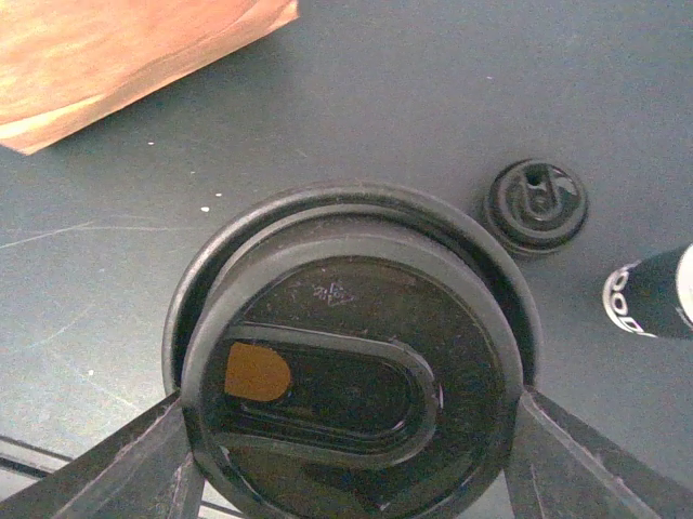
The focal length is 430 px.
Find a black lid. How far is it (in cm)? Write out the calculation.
Position in the image: (535, 204)
Endpoints: (492, 187), (579, 231)
Span in pixels = √((579 - 492)² + (231 - 187)²) = 97 px
True span ≈ 8.1 cm
Distance = focal length × true span / span in pixels = 430 × 8.1 / 97 = 35.9 cm
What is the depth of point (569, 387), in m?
0.374
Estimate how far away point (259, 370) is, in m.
0.089
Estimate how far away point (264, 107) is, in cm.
39.7
